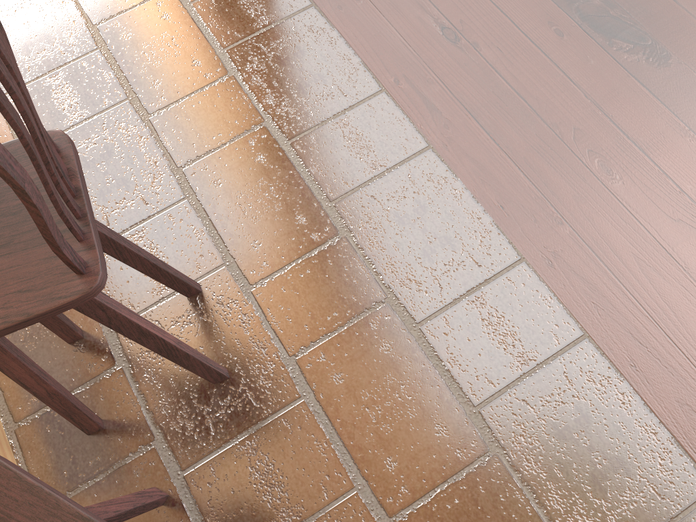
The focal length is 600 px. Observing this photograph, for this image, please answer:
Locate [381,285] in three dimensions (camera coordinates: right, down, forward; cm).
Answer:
(11, 8, 193)

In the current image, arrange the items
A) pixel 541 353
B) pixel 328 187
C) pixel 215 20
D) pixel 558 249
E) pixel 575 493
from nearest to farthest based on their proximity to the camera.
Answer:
pixel 575 493 < pixel 541 353 < pixel 558 249 < pixel 328 187 < pixel 215 20

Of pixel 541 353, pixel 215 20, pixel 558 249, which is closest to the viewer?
pixel 541 353

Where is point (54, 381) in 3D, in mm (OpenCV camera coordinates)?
(-726, 299, 1492)

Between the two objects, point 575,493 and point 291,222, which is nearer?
point 575,493

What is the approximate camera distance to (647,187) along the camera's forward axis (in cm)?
201

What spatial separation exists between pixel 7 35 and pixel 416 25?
1.66m

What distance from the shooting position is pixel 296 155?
7.04ft

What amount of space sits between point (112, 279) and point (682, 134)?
1997 mm

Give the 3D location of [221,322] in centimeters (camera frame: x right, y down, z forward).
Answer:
(-40, 20, 192)

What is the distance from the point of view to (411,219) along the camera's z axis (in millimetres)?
2017

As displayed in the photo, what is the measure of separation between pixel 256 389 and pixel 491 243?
2.89 feet

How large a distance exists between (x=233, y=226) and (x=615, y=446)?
4.45 feet

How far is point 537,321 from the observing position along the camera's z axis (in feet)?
6.07

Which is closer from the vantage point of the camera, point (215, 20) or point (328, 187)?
point (328, 187)

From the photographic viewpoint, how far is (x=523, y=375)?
1.79m

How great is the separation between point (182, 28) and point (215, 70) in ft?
0.89

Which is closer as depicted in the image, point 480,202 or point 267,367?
point 267,367

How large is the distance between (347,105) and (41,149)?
1434 millimetres

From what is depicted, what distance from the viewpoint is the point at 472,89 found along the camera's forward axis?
2211 millimetres

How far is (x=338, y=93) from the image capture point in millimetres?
2243

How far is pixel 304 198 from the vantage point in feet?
6.80

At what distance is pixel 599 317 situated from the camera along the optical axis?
1.84 meters
